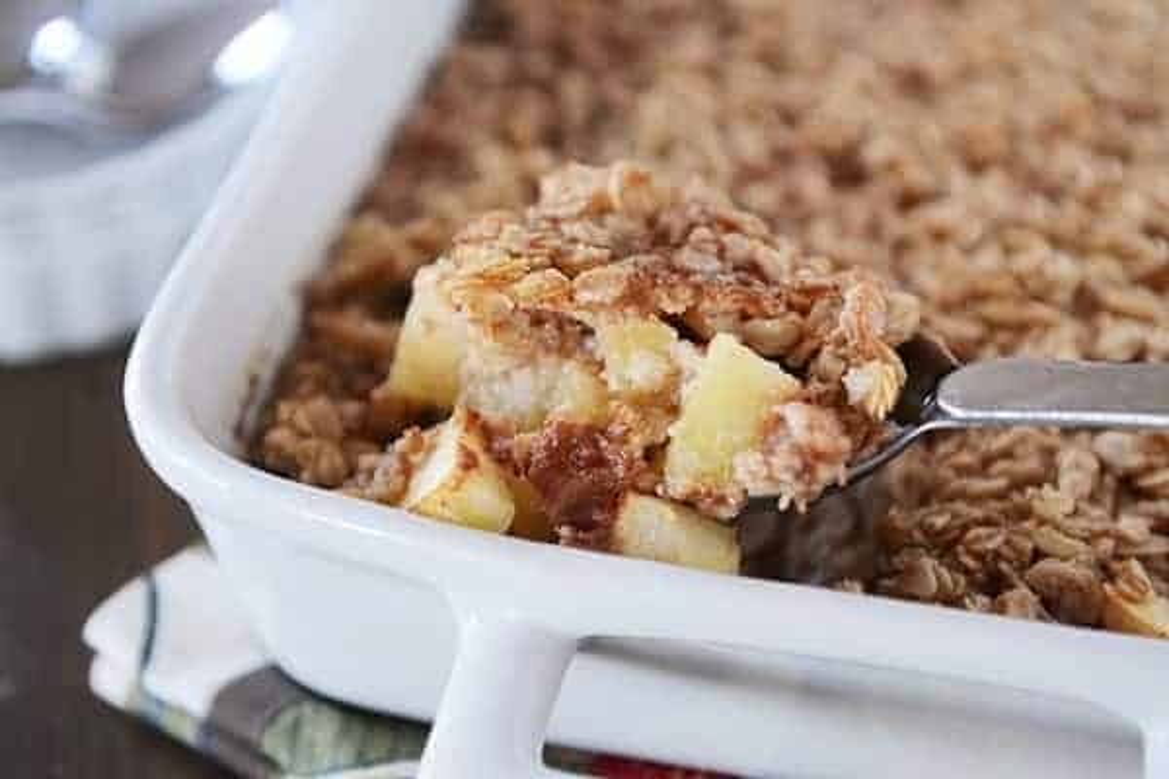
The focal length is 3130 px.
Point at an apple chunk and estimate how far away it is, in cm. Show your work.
Position in the image: (721, 417)
Endpoints: (678, 497), (754, 353)
Size in pixels = sqrt((754 - 678)^2 + (497 - 353)^2) = 163 px
Real size: about 1.9 cm
Distance = focal length * real size / size in pixels = 3130 * 1.9 / 163 = 36.5 cm
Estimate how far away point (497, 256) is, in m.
0.383
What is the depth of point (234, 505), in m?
0.372
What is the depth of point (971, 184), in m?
0.462
